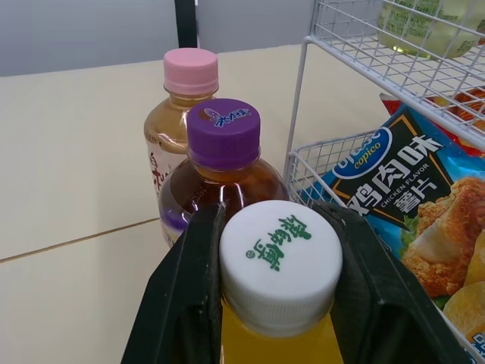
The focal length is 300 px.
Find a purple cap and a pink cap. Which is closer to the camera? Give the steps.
Purple cap: at (223, 125), depth ≈ 10.7 cm
Pink cap: at (189, 67), depth ≈ 15.5 cm
Compare the depths: 10.7 < 15.5
Closer to the camera: purple cap
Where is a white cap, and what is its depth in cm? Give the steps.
Pixel: (282, 250)
Opposite edges: (277, 201), (286, 336)
Size in the image = √((286 − 277)² + (336 − 201)²) = 135 px
Real size ≈ 3.4 cm
Depth = focal length × real size / size in the image = 300 × 3.4 / 135 = 7.6 cm
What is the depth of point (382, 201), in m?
0.203
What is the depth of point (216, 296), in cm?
6.6
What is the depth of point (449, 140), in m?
0.186
